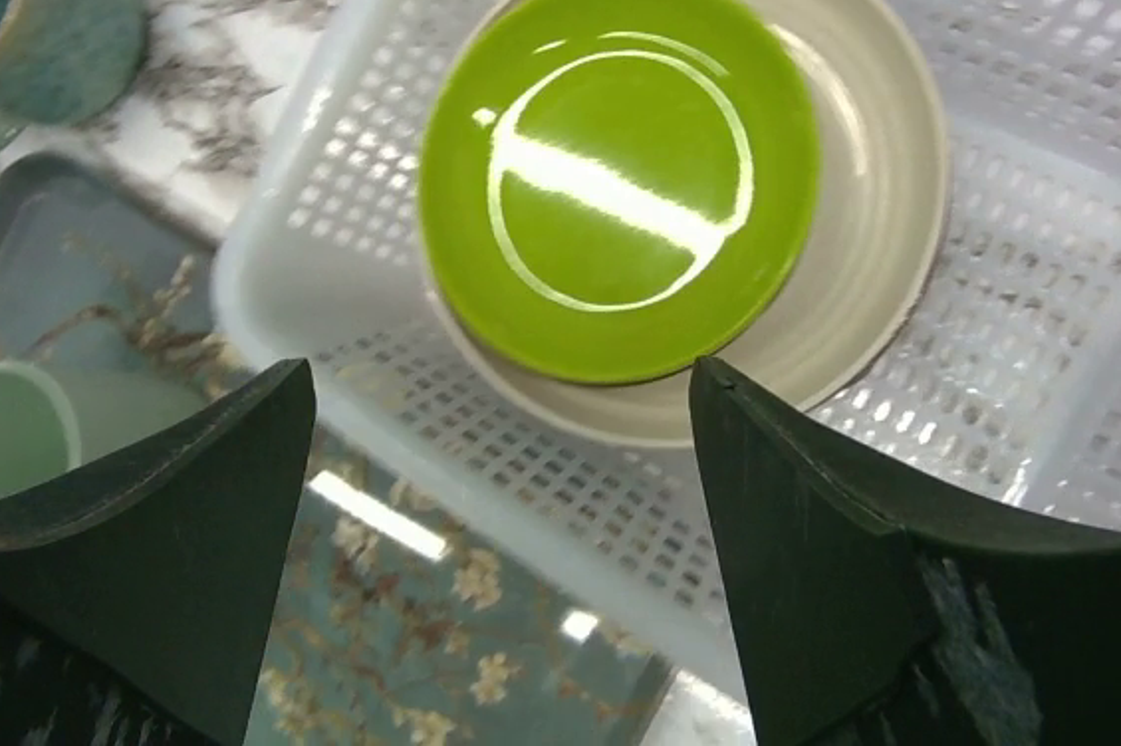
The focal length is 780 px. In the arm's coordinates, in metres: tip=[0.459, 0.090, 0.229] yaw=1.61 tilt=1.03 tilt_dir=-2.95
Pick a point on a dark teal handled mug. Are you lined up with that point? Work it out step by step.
Dark teal handled mug: at (20, 26)
Going straight down, the gripper lands at: (607, 378)
Gap right in the picture ≈ -0.279 m
Gap up in the picture ≈ 0.170 m
Picture right, in the arm's axes = (cos(yaw), sin(yaw)) = (cos(1.61), sin(1.61)) = (-0.039, 0.999)
Picture up, in the arm's axes = (-sin(yaw), cos(yaw)) = (-0.999, -0.039)
Move = gap right × picture right + gap up × picture up = -0.279 × (-0.039, 0.999) + 0.170 × (-0.999, -0.039) = (-0.159, -0.285) m
Target = tip + move = (0.459, 0.090) + (-0.159, -0.285) = (0.300, -0.195) m
Length of the move = √((-0.159)² + (-0.285)²) = 0.326 m
Lined up (within 0.02 m)? 0.326 ≥ 0.02, so no
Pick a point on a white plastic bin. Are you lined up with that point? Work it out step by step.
White plastic bin: at (1012, 389)
Going straight down, the gripper lands at: (607, 378)
Gap right in the picture ≈ 0.153 m
Gap up in the picture ≈ -0.007 m
Picture right, in the arm's axes = (cos(yaw), sin(yaw)) = (cos(1.61), sin(1.61)) = (-0.039, 0.999)
Picture up, in the arm's axes = (-sin(yaw), cos(yaw)) = (-0.999, -0.039)
Move = gap right × picture right + gap up × picture up = 0.153 × (-0.039, 0.999) + (-0.007) × (-0.999, -0.039) = (0.001, 0.153) m
Target = tip + move = (0.459, 0.090) + (0.001, 0.153) = (0.460, 0.243) m
Length of the move = √(0.001² + 0.153²) = 0.153 m
Lined up (within 0.02 m)? 0.153 ≥ 0.02, so no
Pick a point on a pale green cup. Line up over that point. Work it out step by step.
Pale green cup: at (20, 423)
Going straight down, the gripper lands at: (607, 378)
Gap right in the picture ≈ -0.264 m
Gap up in the picture ≈ -0.018 m
Picture right, in the arm's axes = (cos(yaw), sin(yaw)) = (cos(1.61), sin(1.61)) = (-0.039, 0.999)
Picture up, in the arm's axes = (-sin(yaw), cos(yaw)) = (-0.999, -0.039)
Move = gap right × picture right + gap up × picture up = -0.264 × (-0.039, 0.999) + (-0.018) × (-0.999, -0.039) = (0.028, -0.263) m
Target = tip + move = (0.459, 0.090) + (0.028, -0.263) = (0.487, -0.173) m
Length of the move = √(0.028² + (-0.263)²) = 0.264 m
Lined up before moving (within 0.02 m)? 0.264 ≥ 0.02, so no
